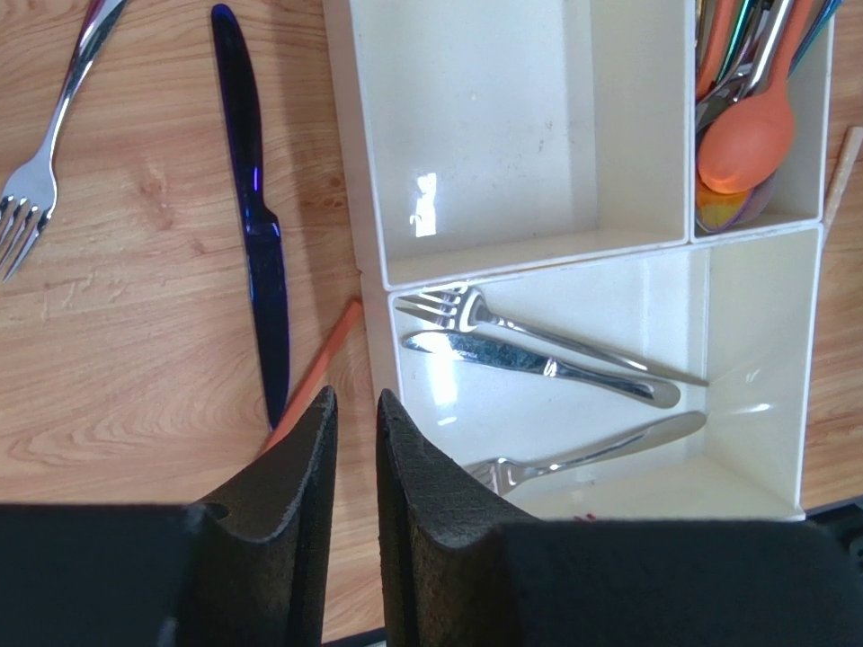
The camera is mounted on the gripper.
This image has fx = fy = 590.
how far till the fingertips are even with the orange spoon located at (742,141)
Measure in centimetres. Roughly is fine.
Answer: 16 centimetres or so.
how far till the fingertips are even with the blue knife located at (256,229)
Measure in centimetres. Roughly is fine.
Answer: 15 centimetres or so.
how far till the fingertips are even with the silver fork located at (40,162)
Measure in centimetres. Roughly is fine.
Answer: 16 centimetres or so.
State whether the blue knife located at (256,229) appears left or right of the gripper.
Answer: Hmm, left.
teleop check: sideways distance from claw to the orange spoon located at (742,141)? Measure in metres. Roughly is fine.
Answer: About 0.17 metres right, I think.
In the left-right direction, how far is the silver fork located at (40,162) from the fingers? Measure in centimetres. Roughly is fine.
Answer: Something like 15 centimetres left.
